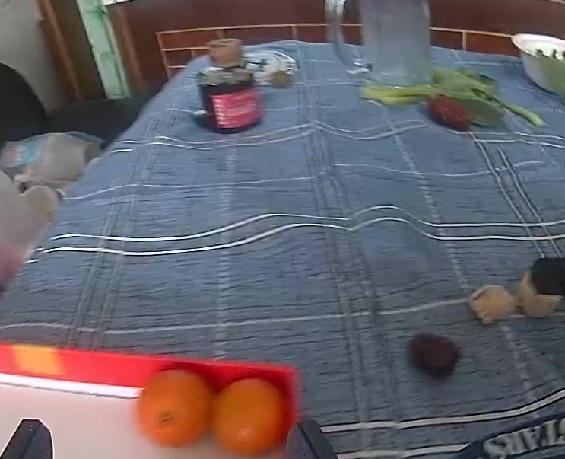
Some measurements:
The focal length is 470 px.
- Give the 3D distance separating the blue plaid cloth at x=327, y=217 and the wooden counter at x=250, y=11. Use inches. Return JSON.
- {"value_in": 35.3}
- I'm wondering how far pixel x=484, y=217 is from pixel x=207, y=92. Use inches. Return JSON.
- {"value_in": 10.9}
- I need to know: is the wooden counter at x=250, y=11 nearer the camera than the blue plaid cloth at x=327, y=217 is? Return JSON.
- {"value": false}
- is pixel x=254, y=103 more distant from the lens than pixel x=144, y=80
Return JSON.
- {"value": false}
